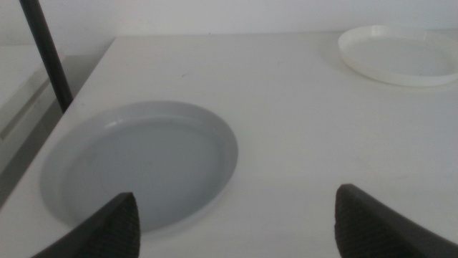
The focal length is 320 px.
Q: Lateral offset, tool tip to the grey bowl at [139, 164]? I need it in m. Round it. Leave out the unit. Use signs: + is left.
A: 0.10
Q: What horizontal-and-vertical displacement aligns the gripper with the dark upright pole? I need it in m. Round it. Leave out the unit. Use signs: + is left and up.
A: (0.22, 0.01)
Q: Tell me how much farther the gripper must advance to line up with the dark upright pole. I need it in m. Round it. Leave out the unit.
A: 0.30
